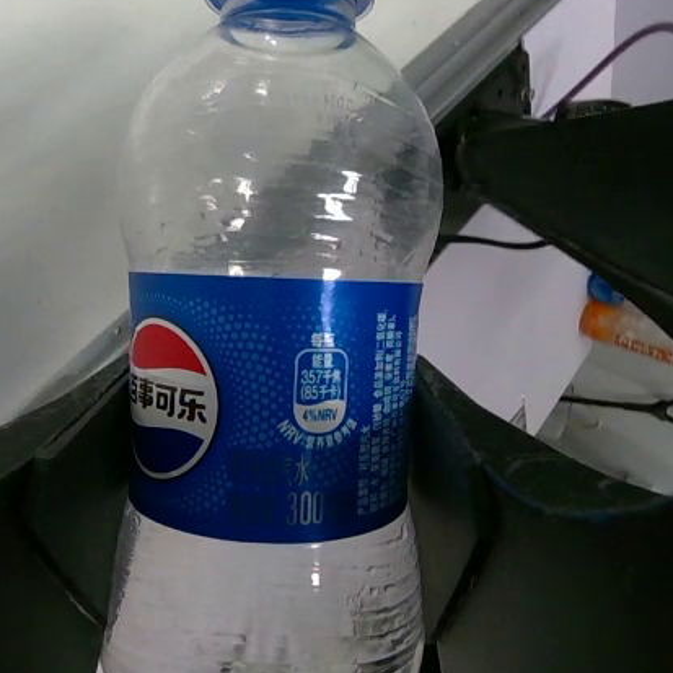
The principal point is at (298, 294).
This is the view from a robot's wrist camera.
Measured from the camera, what are the coordinates of the bottle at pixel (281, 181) along x right, y down, z forward? Please use centimetres. -> [-0.3, -1.8, 10.0]
Output the position of the blue label relative to the camera: x, y, z in centimetres, axes x right, y down, z forward. -> [-0.4, 1.3, 9.9]
